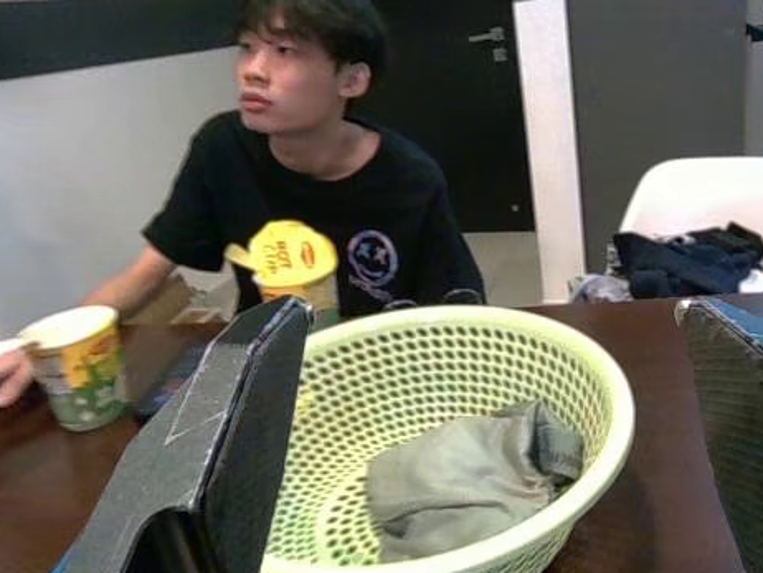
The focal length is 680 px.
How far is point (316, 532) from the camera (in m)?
0.485
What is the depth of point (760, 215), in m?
1.088
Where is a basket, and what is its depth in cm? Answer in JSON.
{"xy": [388, 377], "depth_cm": 59.1}
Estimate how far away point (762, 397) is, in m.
0.084
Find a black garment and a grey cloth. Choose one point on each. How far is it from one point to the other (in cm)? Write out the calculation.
Black garment: pixel (388, 233), depth ≈ 100.5 cm
Grey cloth: pixel (448, 489), depth ≈ 48.1 cm
Gap in the image plane ≈ 20.0 cm
Depth gap = 100.5 - 48.1 = 52.4 cm
Distance = √(gap in the image plane² + depth gap²) = √(20.0² + 52.4²) = 56.1 cm
